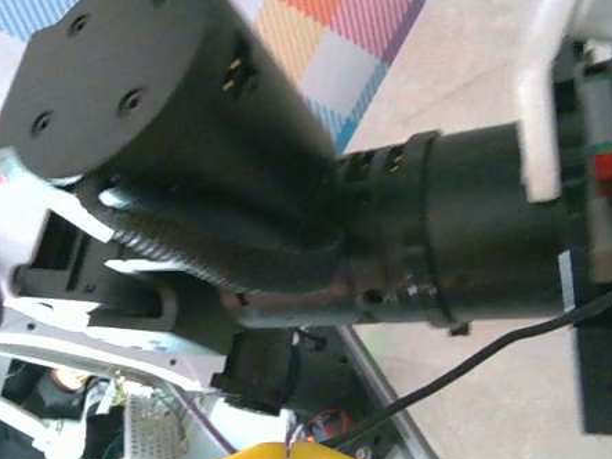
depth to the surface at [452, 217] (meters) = 0.14
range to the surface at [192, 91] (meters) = 0.10
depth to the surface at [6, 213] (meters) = 0.23
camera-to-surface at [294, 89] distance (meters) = 0.13
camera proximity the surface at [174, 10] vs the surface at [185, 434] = surface at [174, 10]
